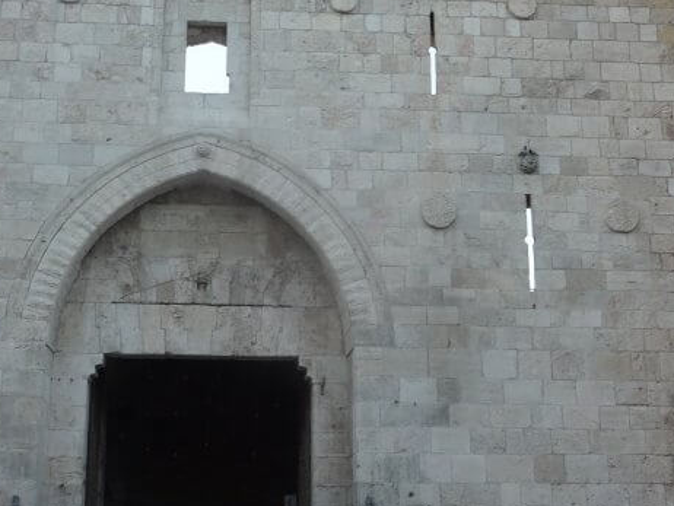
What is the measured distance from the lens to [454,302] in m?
13.6

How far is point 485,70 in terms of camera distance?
47.4 feet

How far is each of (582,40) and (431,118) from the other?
2371 mm

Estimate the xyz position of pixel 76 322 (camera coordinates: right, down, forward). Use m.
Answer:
(-3.29, 0.88, 13.72)

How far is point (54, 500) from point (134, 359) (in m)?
2.25

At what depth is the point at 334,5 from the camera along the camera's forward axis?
47.4 feet

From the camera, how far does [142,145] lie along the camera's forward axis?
13.7 meters

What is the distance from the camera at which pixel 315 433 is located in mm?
13704

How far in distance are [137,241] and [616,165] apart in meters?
6.22

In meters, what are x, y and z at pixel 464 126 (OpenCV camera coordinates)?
(1.63, -1.63, 14.21)

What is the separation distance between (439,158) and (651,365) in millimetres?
3639

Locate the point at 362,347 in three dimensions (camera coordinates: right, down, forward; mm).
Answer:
(301, 1143, 13261)

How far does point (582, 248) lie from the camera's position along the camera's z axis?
45.6ft

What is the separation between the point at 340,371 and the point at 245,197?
8.49ft

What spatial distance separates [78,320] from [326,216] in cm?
339

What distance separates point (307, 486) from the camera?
14.3 meters

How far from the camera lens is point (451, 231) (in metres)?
13.8

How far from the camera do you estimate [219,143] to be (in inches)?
543
